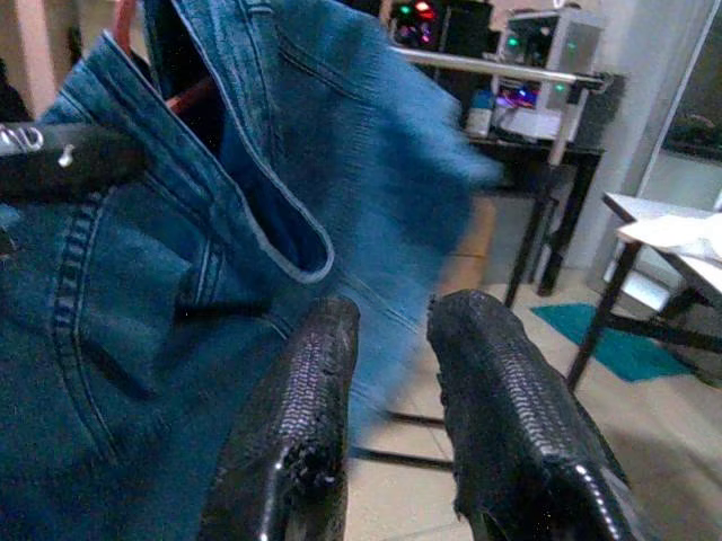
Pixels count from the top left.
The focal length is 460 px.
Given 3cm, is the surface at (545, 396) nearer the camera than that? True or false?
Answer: False.
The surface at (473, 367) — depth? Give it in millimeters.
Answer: Around 76mm.
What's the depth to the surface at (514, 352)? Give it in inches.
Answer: Around 2.8in.
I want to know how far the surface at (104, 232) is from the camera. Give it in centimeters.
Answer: Around 19.1cm.
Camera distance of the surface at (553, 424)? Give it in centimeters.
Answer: Around 5.8cm.
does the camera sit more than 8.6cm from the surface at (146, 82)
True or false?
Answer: True.
